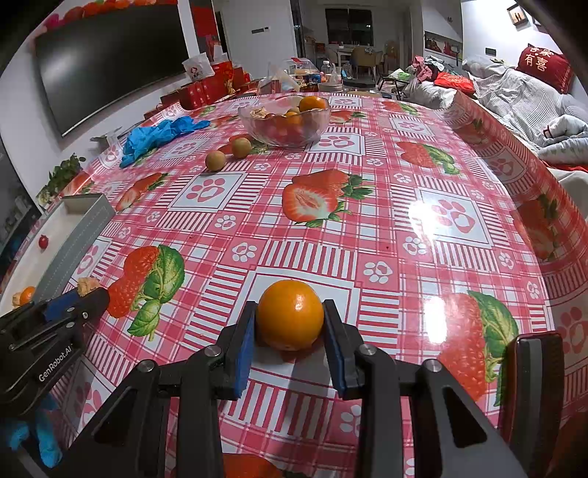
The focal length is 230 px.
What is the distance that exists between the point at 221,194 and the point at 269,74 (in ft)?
2.44

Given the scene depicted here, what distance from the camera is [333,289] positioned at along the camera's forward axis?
0.14 meters

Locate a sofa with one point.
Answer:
(515, 96)

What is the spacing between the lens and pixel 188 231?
0.19 metres

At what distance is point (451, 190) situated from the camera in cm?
18.9

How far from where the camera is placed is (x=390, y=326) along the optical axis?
0.383ft

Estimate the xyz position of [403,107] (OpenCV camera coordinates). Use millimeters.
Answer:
(258, -319, 380)

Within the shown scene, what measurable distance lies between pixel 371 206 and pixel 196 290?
15.5 centimetres

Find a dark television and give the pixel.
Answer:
[110,55]

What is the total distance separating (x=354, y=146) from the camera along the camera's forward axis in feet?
0.84

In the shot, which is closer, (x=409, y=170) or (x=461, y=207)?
(x=461, y=207)

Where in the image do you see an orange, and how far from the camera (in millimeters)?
[289, 314], 99 millimeters

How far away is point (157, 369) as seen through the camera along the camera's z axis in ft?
0.20

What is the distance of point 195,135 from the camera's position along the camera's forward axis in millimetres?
374

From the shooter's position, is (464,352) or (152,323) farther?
(152,323)

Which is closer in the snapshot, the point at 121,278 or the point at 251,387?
the point at 251,387

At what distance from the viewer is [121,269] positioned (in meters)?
0.17

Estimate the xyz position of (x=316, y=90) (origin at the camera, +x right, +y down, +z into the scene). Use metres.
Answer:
(0.106, -0.600, 0.685)

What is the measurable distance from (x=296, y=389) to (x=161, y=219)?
0.20 m

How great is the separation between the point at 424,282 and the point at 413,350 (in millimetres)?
48

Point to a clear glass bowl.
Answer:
(285,123)
